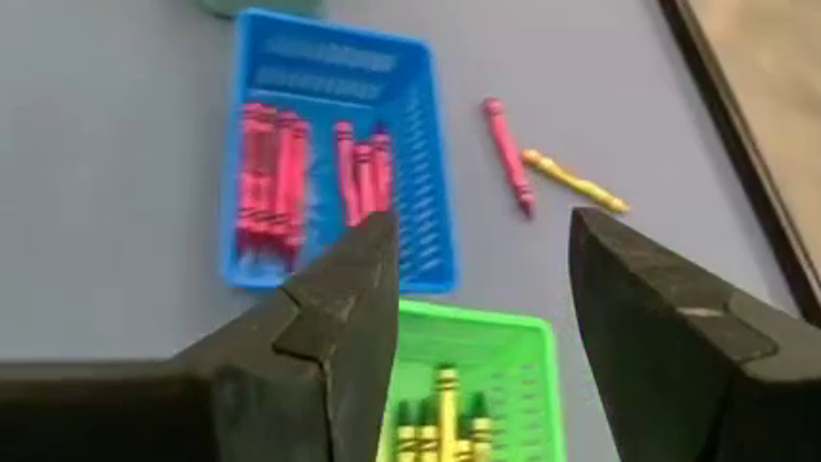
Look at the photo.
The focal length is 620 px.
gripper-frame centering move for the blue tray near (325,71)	left: 7.2 centimeters and down: 3.8 centimeters
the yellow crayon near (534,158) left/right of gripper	right
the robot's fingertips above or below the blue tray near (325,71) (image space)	below
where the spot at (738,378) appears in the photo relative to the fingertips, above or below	below
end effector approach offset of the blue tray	26.8 centimeters
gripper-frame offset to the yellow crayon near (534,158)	right: 6.3 centimeters, down: 10.8 centimeters and forward: 30.3 centimeters
